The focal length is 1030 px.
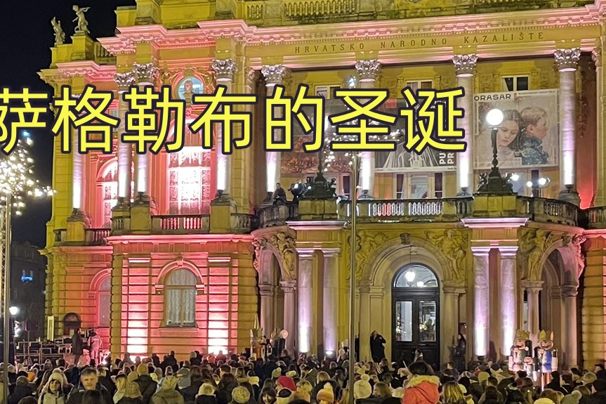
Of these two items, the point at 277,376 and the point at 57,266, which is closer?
the point at 277,376

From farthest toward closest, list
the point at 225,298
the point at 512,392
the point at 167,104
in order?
the point at 225,298 → the point at 167,104 → the point at 512,392

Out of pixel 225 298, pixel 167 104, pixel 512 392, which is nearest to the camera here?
pixel 512 392

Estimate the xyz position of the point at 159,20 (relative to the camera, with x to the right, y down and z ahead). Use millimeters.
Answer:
(-6230, -7845, 44482)

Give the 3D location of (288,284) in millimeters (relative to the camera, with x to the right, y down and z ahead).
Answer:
(-536, 3030, 37785)

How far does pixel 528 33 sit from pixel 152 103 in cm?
1550

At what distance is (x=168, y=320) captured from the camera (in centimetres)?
4207

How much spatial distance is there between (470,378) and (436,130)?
1984cm

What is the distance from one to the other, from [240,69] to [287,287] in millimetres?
10648

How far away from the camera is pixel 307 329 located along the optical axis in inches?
1449

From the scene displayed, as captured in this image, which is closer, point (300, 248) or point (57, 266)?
point (300, 248)

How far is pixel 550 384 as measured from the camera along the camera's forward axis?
61.4 ft

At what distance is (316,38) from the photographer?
1703 inches

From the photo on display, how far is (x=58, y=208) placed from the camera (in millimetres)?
46678

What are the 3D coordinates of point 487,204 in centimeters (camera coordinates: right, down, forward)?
(621, 11, 3580)

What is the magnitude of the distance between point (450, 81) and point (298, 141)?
6663 millimetres

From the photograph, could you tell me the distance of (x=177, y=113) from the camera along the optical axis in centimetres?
4222

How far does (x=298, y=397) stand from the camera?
1088cm

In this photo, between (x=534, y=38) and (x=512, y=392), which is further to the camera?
(x=534, y=38)

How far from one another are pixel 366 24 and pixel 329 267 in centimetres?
1088

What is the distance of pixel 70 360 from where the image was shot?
35.5 metres

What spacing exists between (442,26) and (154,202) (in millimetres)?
13690

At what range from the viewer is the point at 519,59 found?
4278 centimetres
